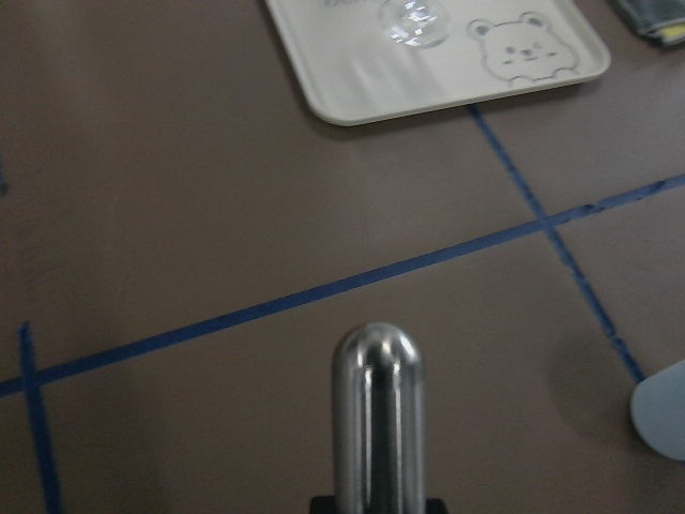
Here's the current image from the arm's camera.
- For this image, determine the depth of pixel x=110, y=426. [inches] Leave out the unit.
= 13
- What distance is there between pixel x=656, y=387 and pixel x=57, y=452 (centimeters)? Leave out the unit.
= 40
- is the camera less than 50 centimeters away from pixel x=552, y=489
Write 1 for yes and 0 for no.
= 1
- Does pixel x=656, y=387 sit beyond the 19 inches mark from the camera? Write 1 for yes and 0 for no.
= 0
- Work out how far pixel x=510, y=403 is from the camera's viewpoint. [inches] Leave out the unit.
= 14
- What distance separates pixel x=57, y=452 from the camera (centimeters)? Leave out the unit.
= 31
